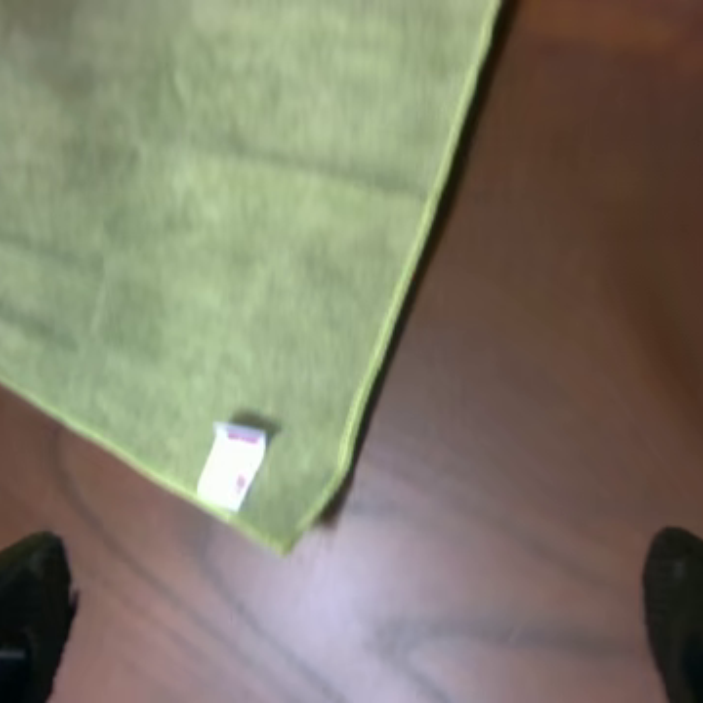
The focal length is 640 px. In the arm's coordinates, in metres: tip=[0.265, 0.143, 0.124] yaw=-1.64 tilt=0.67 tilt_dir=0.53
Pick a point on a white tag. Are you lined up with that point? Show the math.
White tag: pixel (239, 450)
Going straight down, the gripper lands at: (507, 490)
Gap right in the picture ≈ -0.108 m
Gap up in the picture ≈ 0.011 m
Picture right, in the arm's axes = (cos(yaw), sin(yaw)) = (cos(-1.64), sin(-1.64)) = (-0.069, -0.998)
Picture up, in the arm's axes = (-sin(yaw), cos(yaw)) = (0.998, -0.069)
Move = gap right × picture right + gap up × picture up = -0.108 × (-0.069, -0.998) + 0.011 × (0.998, -0.069) = (0.018, 0.107) m
Goal = tip + move = (0.265, 0.143) + (0.018, 0.107) = (0.283, 0.250) m
Distance to move = √(0.018² + 0.107²) = 0.109 m
Lined up (within 0.02 m)? 0.109 ≥ 0.02, so no
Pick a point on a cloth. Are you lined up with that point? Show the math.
Cloth: pixel (186, 168)
Going straight down, the gripper lands at: (507, 490)
Gap right in the picture ≈ -0.140 m
Gap up in the picture ≈ 0.136 m
Picture right, in the arm's axes = (cos(yaw), sin(yaw)) = (cos(-1.64), sin(-1.64)) = (-0.069, -0.998)
Picture up, in the arm's axes = (-sin(yaw), cos(yaw)) = (0.998, -0.069)
Move = gap right × picture right + gap up × picture up = -0.140 × (-0.069, -0.998) + 0.136 × (0.998, -0.069) = (0.145, 0.130) m
Goal = tip + move = (0.265, 0.143) + (0.145, 0.130) = (0.410, 0.273) m
Distance to move = √(0.145² + 0.130²) = 0.195 m
Lined up (within 0.02 m)? 0.195 ≥ 0.02, so no
